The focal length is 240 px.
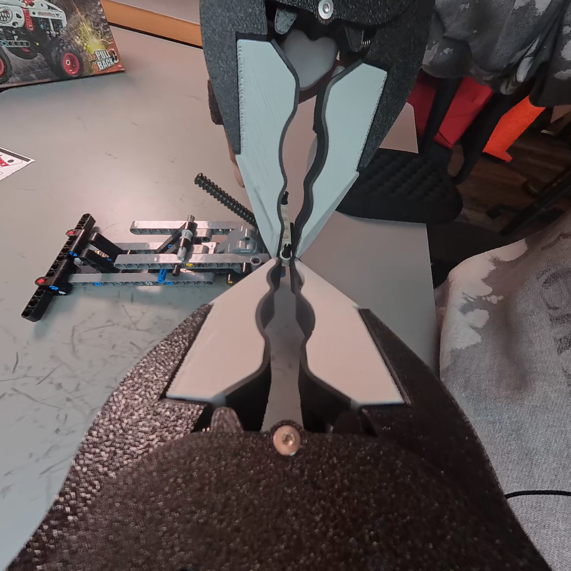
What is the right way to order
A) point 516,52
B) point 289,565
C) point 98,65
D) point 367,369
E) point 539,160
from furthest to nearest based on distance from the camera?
point 539,160 → point 98,65 → point 516,52 → point 367,369 → point 289,565

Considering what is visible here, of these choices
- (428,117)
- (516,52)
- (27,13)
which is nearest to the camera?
(516,52)

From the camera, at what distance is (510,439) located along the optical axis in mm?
135

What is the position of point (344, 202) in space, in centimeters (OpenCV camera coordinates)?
(6.7, -9.4, 27.3)

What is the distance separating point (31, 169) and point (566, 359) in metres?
0.475

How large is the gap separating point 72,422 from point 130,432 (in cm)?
14.1

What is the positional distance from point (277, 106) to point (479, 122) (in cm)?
98.8

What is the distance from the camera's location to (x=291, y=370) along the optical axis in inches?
7.13

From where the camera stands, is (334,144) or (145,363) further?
(334,144)

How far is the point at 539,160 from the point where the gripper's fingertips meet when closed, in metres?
2.923

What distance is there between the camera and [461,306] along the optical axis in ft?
0.685

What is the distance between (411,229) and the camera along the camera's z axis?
0.921ft

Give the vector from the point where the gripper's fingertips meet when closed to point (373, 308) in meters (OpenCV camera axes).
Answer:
(0.081, 0.035, 0.066)

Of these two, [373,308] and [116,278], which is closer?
[116,278]

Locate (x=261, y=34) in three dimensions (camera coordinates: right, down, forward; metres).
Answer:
(-0.009, -0.098, 0.094)

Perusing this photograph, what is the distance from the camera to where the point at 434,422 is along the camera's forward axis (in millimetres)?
59

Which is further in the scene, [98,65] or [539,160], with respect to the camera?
[539,160]

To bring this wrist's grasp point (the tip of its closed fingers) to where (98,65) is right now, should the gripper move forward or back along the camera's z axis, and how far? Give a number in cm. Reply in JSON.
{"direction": "forward", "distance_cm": 21.3}

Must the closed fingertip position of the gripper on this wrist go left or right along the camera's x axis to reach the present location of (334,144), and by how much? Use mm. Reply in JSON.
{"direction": "right", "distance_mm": 24}

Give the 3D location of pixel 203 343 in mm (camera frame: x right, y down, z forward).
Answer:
(-27, 19, 79)

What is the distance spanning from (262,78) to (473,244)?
415mm

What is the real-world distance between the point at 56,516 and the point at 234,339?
5.1 cm

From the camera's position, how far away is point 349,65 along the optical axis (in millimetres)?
112

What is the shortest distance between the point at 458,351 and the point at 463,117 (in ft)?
3.039

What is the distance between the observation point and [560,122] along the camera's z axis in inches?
87.49

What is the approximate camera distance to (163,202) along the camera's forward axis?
255 millimetres

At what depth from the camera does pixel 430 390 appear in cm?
6.6
